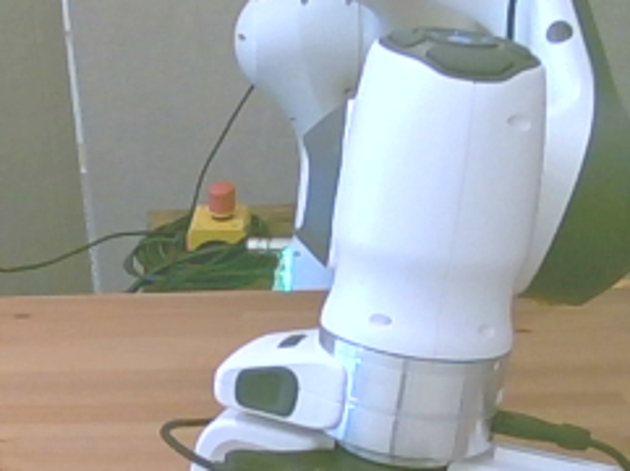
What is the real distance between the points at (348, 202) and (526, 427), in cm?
13.1
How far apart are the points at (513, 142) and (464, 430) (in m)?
0.12
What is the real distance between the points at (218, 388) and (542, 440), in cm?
14.9
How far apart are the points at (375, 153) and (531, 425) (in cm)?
14.4
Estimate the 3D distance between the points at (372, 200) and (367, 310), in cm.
4.7
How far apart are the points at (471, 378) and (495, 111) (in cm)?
11.1
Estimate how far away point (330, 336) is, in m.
0.47
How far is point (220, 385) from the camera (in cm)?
48.5
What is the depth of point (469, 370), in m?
0.44
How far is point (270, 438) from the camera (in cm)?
48.7
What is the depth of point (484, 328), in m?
0.44
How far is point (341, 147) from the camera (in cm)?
47.9
